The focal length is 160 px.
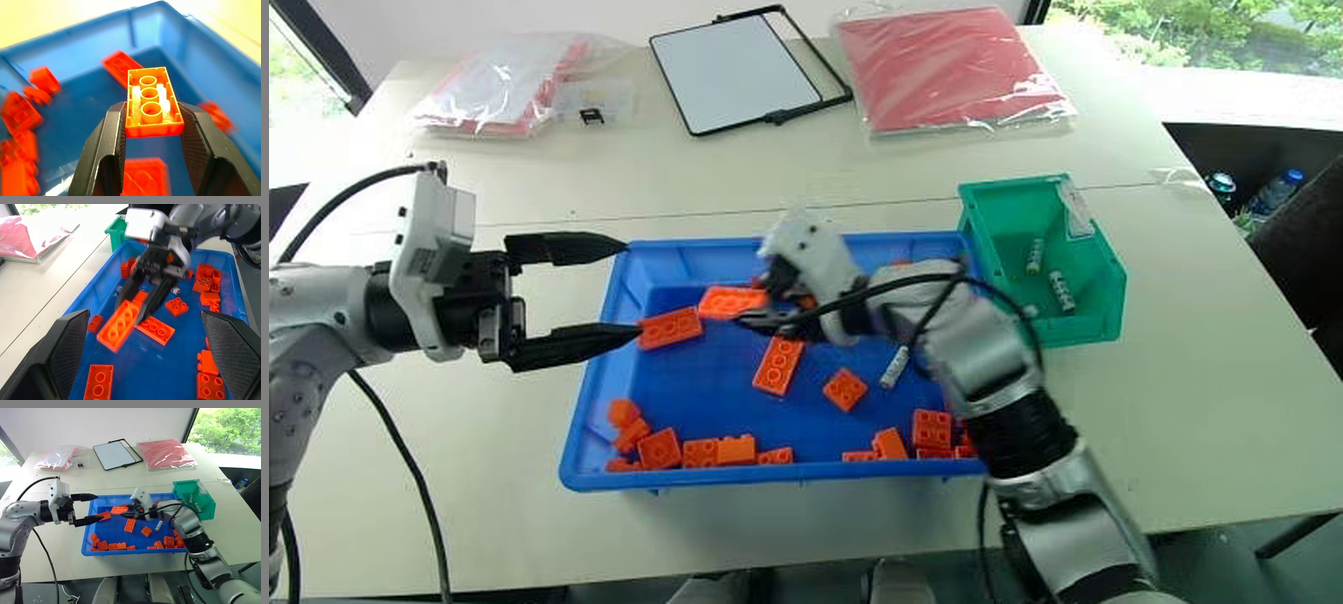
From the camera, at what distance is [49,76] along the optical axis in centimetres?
19.2

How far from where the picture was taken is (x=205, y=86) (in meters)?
0.147

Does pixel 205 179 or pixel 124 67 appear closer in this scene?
pixel 205 179

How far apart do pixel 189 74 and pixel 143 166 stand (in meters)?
0.103

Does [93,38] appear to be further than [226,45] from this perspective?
Yes

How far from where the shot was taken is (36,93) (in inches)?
7.39

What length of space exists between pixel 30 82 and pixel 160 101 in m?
0.173

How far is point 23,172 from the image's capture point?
131 mm

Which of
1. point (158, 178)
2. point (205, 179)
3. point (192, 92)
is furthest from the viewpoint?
point (192, 92)

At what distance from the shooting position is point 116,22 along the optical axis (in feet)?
0.636

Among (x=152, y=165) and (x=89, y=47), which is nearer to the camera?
(x=152, y=165)

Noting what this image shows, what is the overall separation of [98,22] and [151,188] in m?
0.175

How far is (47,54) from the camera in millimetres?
187

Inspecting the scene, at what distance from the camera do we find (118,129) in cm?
6.7

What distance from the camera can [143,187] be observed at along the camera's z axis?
10.6 cm

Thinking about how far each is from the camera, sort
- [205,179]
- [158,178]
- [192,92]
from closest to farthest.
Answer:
[205,179] → [158,178] → [192,92]

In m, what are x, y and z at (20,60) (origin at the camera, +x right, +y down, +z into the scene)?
(-0.122, -0.043, 0.180)

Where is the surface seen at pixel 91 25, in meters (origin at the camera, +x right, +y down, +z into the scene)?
(-0.043, -0.084, 0.184)

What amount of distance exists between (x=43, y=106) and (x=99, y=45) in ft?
0.328

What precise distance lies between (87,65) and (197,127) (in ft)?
0.570

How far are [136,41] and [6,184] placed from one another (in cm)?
20.1

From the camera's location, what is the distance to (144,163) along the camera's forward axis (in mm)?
114

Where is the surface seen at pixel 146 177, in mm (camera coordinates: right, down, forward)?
(12, 54, 109)
